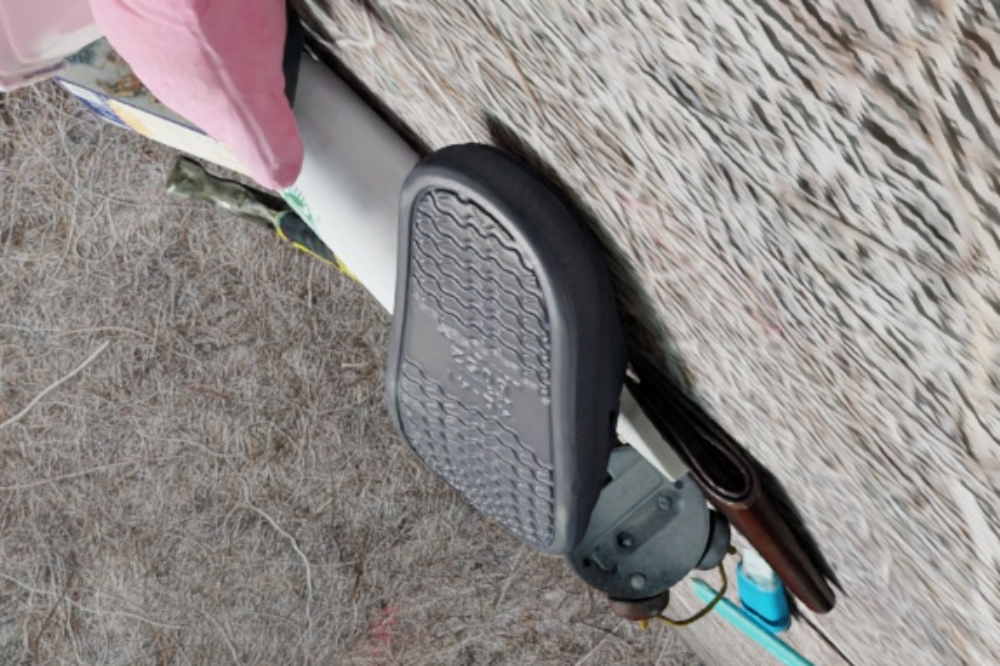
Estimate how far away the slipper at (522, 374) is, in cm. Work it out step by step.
Edge pixels: (524, 163), (496, 523)
Actual size across the view ≈ 15.1 cm
Apparent size = √((524 − 496)² + (523 − 163)²) = 361 px
Focal length ≈ 1600 px
Distance from the camera = focal length × actual size ÷ apparent size = 1600 × 15.1 ÷ 361 = 66.9 cm
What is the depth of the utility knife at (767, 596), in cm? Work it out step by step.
Edge pixels: (737, 565), (791, 625)
Actual size across the view ≈ 4.5 cm
Apparent size = √((791 − 737)² + (625 − 565)²) = 81 px
Distance from the camera = focal length × actual size ÷ apparent size = 1600 × 4.5 ÷ 81 = 88.9 cm
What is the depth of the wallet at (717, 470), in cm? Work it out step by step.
Edge pixels: (635, 360), (833, 608)
Actual size across the view ≈ 14.0 cm
Apparent size = √((833 − 635)² + (608 − 360)²) = 317 px
Distance from the camera = focal length × actual size ÷ apparent size = 1600 × 14.0 ÷ 317 = 70.7 cm
